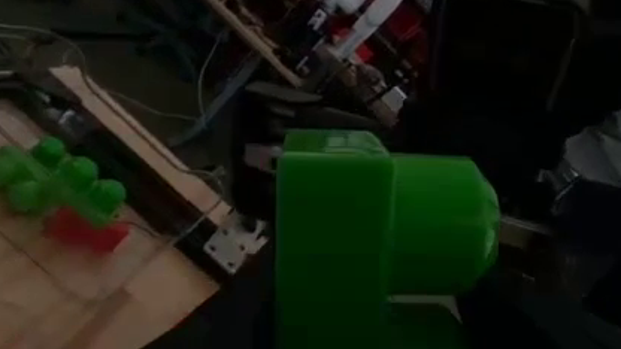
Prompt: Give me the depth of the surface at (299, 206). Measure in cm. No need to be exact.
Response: 8 centimeters

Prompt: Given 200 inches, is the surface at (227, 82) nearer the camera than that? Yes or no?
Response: yes

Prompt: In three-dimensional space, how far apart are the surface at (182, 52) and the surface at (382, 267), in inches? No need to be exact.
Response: 143 inches

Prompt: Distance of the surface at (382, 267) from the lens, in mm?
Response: 77 millimeters

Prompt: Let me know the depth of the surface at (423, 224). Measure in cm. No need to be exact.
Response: 8 centimeters

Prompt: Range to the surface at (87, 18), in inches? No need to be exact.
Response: 116 inches

